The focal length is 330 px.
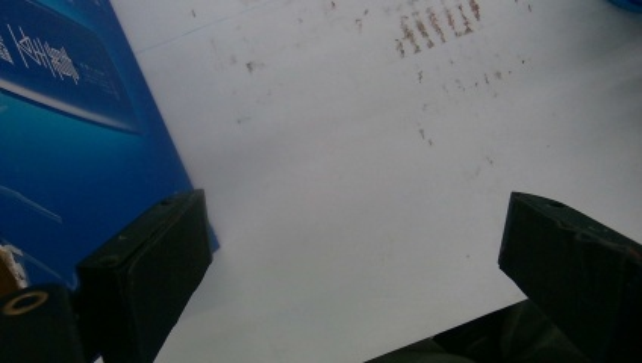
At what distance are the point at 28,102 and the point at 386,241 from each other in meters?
0.232

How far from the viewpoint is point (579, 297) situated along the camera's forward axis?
0.069m

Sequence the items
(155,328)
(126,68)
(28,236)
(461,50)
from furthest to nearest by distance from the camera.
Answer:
(461,50), (126,68), (28,236), (155,328)

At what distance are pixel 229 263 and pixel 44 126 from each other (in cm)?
16.6

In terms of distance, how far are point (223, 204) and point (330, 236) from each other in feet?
0.294

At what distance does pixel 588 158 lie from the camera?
267mm

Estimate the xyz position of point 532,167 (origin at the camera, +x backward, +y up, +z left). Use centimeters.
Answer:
(-26.7, 1.2, -17.2)

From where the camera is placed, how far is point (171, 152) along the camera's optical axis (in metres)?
0.246

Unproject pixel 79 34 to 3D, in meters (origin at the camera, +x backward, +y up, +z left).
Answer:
(-0.183, 0.083, 0.136)

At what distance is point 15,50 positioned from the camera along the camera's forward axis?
131mm

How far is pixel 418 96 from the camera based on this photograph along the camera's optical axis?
0.259 m

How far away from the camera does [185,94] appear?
10.00 inches

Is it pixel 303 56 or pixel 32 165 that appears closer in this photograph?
pixel 32 165

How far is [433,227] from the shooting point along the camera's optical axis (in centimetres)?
26.8

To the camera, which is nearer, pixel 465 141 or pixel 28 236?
pixel 28 236

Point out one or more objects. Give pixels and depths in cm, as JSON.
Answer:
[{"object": "open blue cardboard box", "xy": [68, 129], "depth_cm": 14.3}]

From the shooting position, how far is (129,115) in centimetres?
20.2

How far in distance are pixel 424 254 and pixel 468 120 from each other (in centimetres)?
11.4
